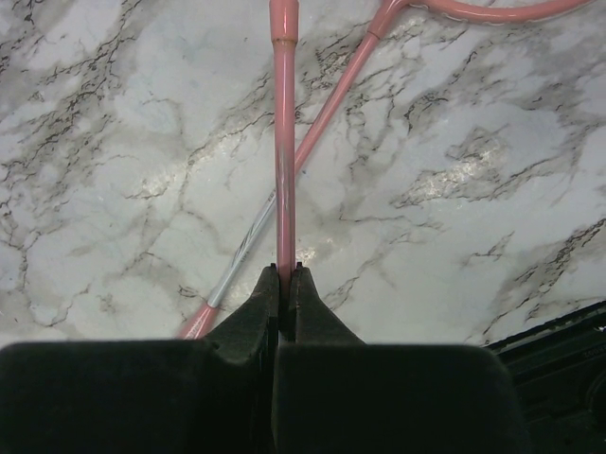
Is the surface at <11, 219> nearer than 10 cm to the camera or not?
no
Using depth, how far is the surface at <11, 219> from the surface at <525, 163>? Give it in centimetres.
about 32.9 cm
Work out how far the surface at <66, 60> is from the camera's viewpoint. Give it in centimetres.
about 21.7 cm
